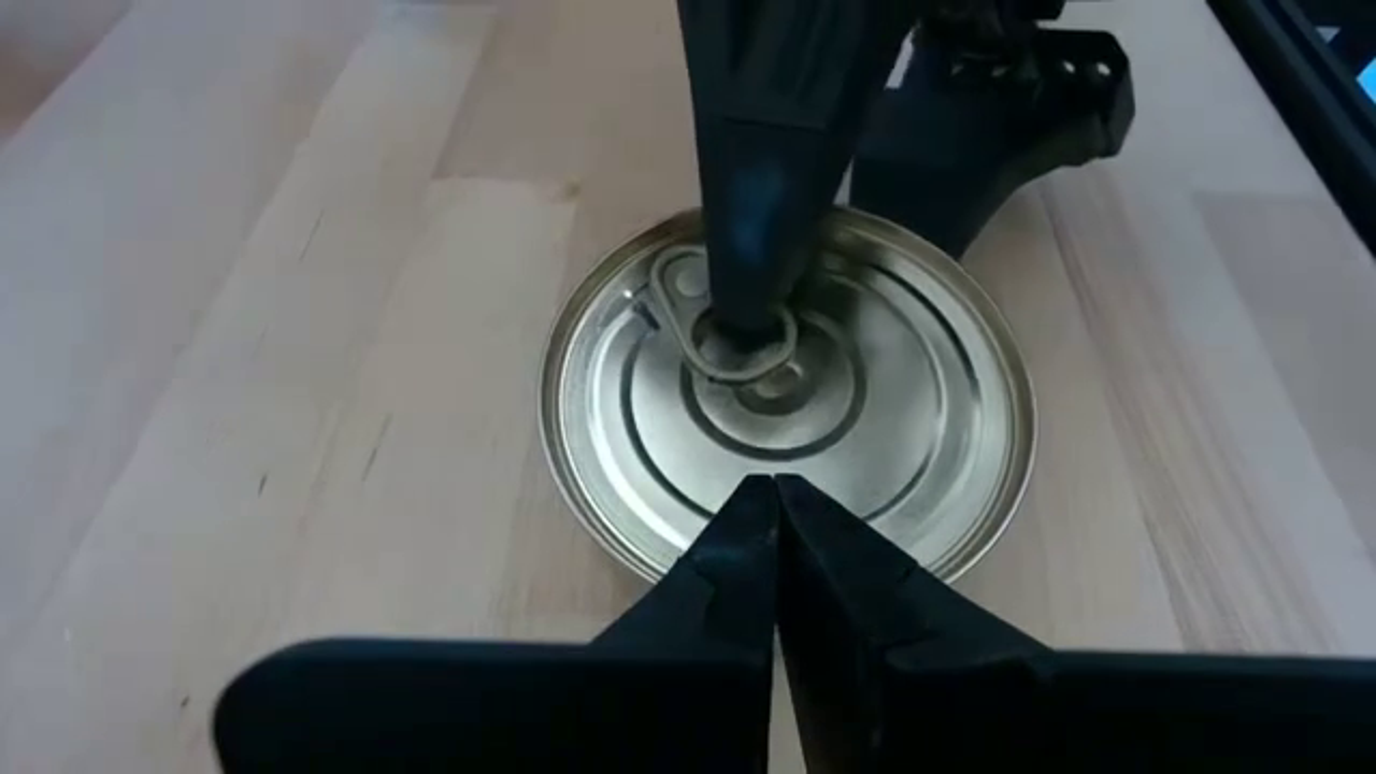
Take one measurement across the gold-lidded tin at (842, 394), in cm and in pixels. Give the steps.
True size: about 8.6 cm
Endpoints: (542, 394), (1030, 394)
Apparent size = 1030 - 542 = 488 px
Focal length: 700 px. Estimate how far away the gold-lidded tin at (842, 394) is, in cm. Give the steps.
Depth = focal length * true size / apparent size = 700 * 8.6 / 488 = 12.3 cm
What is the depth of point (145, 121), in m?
0.20
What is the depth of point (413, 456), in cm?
14.6
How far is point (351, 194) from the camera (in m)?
0.19
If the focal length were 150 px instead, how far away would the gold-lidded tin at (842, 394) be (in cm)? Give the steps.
Depth = focal length * true size / apparent size = 150 * 8.6 / 488 = 2.6 cm
